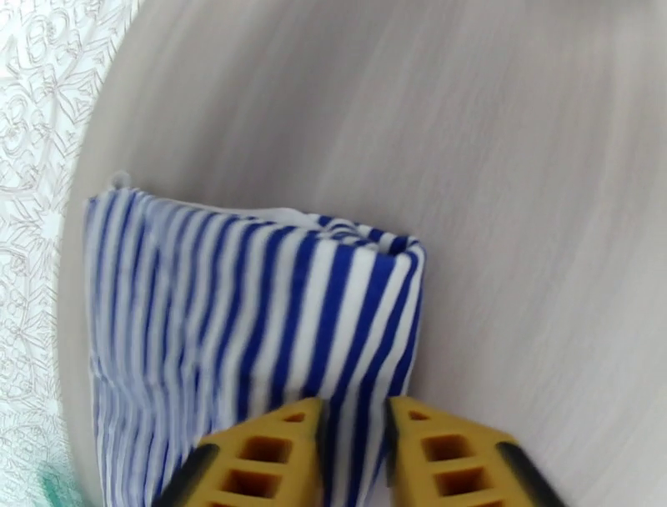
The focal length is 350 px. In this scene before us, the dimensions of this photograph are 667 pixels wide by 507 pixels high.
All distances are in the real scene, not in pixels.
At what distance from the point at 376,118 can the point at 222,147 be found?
0.223 feet

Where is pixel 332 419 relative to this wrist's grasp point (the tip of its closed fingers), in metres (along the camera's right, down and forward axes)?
(-0.005, -0.003, -0.005)

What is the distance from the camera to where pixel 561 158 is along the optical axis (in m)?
0.09

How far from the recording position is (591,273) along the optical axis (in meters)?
0.09

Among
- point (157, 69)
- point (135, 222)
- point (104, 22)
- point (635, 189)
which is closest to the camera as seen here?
point (635, 189)

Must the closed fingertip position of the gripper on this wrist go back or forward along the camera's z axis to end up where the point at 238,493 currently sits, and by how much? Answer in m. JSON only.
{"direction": "back", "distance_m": 0.032}

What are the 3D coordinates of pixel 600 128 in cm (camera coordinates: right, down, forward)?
(8.7, -4.0, 8.7)

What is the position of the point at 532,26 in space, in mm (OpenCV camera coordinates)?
(71, -83, 95)

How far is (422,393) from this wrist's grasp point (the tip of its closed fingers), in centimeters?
2.9

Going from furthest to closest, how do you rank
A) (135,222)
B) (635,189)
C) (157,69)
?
1. (157,69)
2. (135,222)
3. (635,189)

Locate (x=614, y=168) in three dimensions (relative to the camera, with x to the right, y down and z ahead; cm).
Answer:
(9.0, -2.6, 8.6)

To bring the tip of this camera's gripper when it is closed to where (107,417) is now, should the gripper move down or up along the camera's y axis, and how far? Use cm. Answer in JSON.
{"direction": "down", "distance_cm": 3.7}

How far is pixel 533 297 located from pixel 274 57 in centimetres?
13.6

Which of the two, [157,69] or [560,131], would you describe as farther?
[157,69]

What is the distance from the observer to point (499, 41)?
3.94 inches

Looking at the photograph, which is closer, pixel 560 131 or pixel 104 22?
pixel 560 131

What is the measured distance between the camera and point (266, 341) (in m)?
0.09

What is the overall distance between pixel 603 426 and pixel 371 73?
15.4 cm

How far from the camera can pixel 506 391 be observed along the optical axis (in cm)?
9.7

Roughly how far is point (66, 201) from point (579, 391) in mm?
326

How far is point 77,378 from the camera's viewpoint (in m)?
0.19

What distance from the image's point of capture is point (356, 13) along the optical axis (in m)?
0.12

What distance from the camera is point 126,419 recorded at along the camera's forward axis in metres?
0.12

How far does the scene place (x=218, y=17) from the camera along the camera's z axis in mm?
149

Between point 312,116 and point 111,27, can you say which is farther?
point 111,27

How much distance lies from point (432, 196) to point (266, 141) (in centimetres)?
6.8

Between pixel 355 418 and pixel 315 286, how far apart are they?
3.8cm
